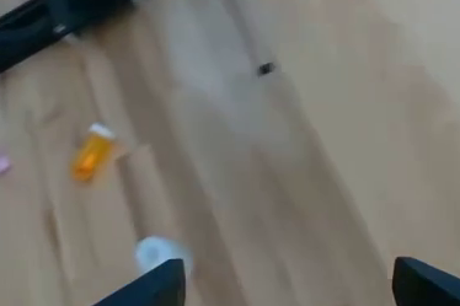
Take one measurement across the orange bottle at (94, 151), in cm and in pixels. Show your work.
Real size ≈ 6.5 cm
Edge pixels: (81, 180), (106, 129)
Apparent size = sqrt((106 - 81)^2 + (180 - 129)^2) = 57 px
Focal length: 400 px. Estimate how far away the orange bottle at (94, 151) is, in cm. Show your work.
Distance = focal length * real size / apparent size = 400 * 6.5 / 57 = 45.6 cm
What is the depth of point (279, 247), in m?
0.379
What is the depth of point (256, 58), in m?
0.449
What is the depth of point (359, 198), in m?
0.225
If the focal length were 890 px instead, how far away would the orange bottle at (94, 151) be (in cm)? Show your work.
Distance = focal length * real size / apparent size = 890 * 6.5 / 57 = 101.5 cm
